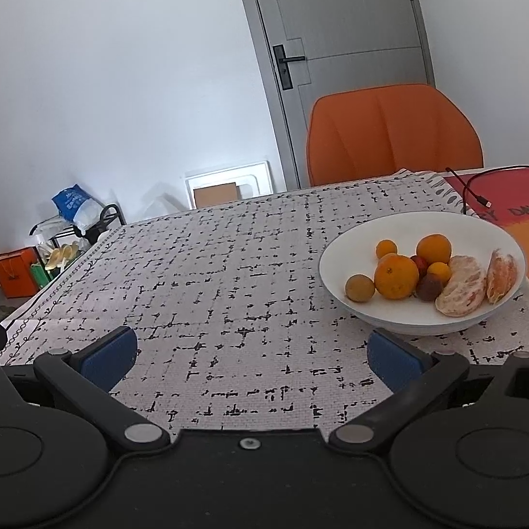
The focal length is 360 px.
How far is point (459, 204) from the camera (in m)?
0.45
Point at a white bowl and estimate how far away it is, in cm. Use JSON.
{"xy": [337, 246], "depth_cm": 37.9}
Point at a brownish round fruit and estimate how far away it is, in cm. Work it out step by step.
Location: (359, 288)
Endpoints: (346, 282), (373, 295)
Size in pixels = √((373 − 346)² + (295 − 282)²) = 30 px
Real size ≈ 2.8 cm
Distance = focal length × real size / size in pixels = 360 × 2.8 / 30 = 33.6 cm
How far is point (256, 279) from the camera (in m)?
0.42
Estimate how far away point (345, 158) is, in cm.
84.6
